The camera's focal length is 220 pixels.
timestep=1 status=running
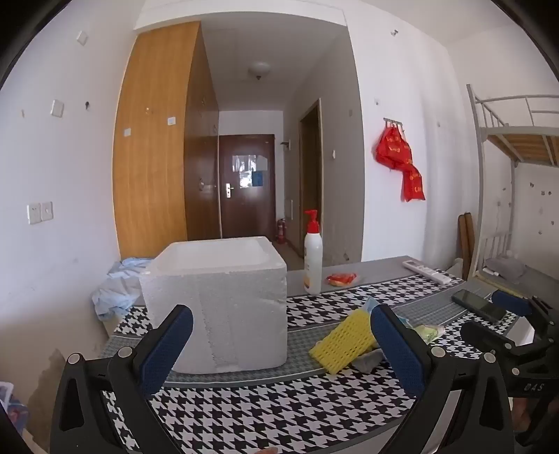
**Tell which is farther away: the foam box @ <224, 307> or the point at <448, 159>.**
The point at <448, 159>

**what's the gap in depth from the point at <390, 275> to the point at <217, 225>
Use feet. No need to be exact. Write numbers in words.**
Nine feet

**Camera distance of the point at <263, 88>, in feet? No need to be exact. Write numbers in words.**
Nine feet

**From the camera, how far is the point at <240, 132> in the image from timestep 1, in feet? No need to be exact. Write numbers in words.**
Twelve feet

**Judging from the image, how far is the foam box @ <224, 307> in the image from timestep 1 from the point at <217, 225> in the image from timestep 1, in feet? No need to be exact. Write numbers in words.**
Eleven feet

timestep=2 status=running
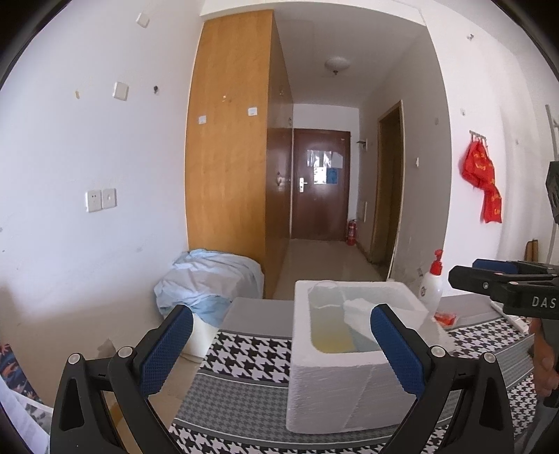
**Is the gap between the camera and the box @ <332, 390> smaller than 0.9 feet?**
Yep

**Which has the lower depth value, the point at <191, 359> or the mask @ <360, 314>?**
The mask @ <360, 314>

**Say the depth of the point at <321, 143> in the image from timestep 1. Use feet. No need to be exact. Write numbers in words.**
Seven feet

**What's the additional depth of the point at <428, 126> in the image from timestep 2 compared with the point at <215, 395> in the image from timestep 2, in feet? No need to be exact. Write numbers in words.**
Three feet

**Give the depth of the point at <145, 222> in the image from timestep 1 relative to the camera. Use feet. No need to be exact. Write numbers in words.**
Four feet

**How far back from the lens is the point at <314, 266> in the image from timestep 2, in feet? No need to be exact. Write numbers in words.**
Nine feet

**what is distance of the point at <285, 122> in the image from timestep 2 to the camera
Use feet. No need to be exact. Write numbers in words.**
Seven feet

